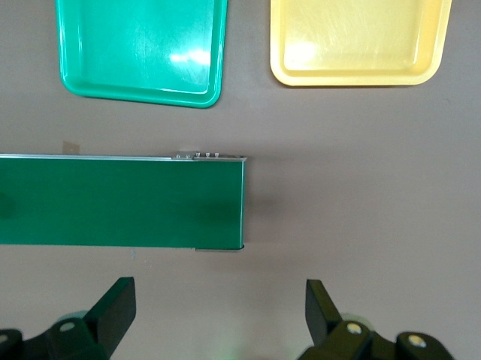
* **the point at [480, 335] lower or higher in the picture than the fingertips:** lower
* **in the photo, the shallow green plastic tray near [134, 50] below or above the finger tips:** above
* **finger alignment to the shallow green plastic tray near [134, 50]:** 16.1 cm left; 23.5 cm up
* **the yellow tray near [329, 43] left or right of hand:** right
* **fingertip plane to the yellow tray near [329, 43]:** 33.0 cm
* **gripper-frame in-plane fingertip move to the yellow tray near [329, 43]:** 15.4 cm right; 24.6 cm up
